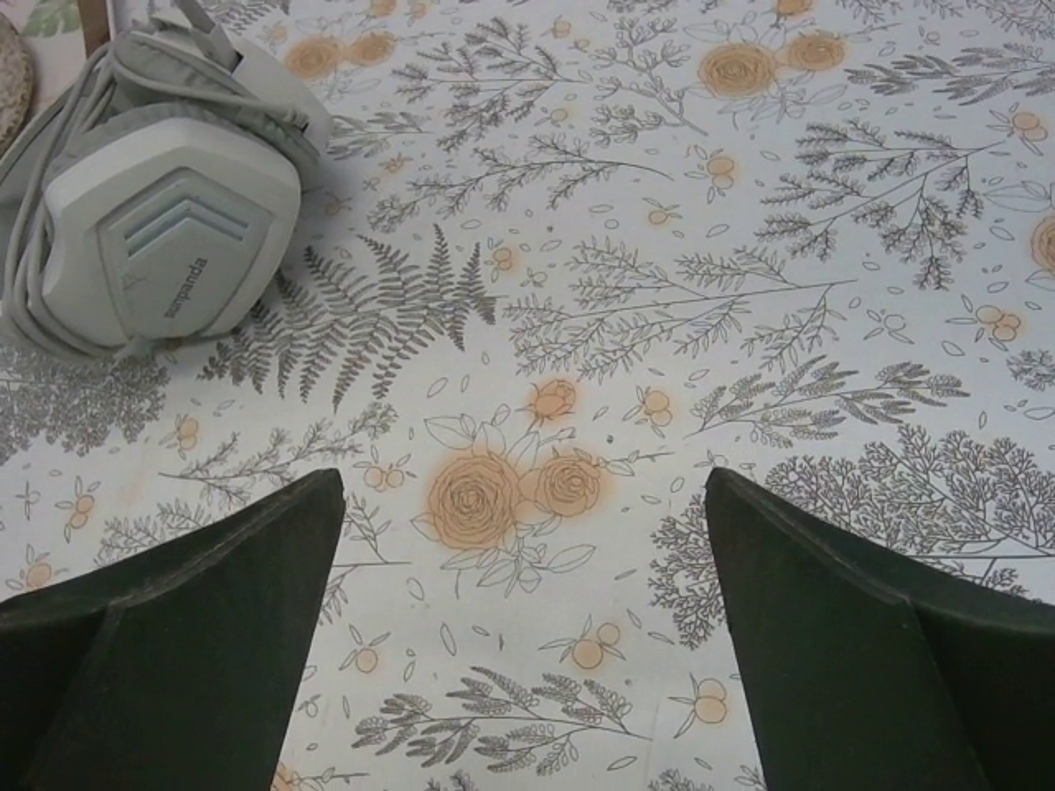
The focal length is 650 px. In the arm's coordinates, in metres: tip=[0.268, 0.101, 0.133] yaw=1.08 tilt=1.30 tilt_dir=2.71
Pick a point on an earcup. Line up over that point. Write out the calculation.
Earcup: pixel (159, 61)
Spot straight below the gripper: (586, 574)
Error right in the picture ~ -0.167 m
Error up in the picture ~ 0.206 m
Picture right, in the arm's axes = (cos(yaw), sin(yaw)) = (cos(1.08), sin(1.08)) = (0.471, 0.882)
Picture up, in the arm's axes = (-sin(yaw), cos(yaw)) = (-0.882, 0.471)
Move = error right * picture right + error up * picture up = -0.167 * (0.471, 0.882) + 0.206 * (-0.882, 0.471) = (-0.260, -0.050) m
New position = tip + move = (0.268, 0.101) + (-0.260, -0.050) = (0.008, 0.051) m
Distance to move = sqrt((-0.260)**2 + (-0.050)**2) = 0.265 m
Already lined up (within 0.02 m)? 0.265 >= 0.02, so no
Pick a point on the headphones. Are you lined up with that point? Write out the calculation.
Headphones: pixel (152, 188)
Spot straight below the gripper: (586, 574)
Error right in the picture ~ -0.159 m
Error up in the picture ~ 0.140 m
Picture right, in the arm's axes = (cos(yaw), sin(yaw)) = (cos(1.08), sin(1.08)) = (0.471, 0.882)
Picture up, in the arm's axes = (-sin(yaw), cos(yaw)) = (-0.882, 0.471)
Move = error right * picture right + error up * picture up = -0.159 * (0.471, 0.882) + 0.140 * (-0.882, 0.471) = (-0.198, -0.074) m
New position = tip + move = (0.268, 0.101) + (-0.198, -0.074) = (0.070, 0.027) m
Distance to move = sqrt((-0.198)**2 + (-0.074)**2) = 0.211 m
Lined up (within 0.02 m)? 0.211 >= 0.02, so no
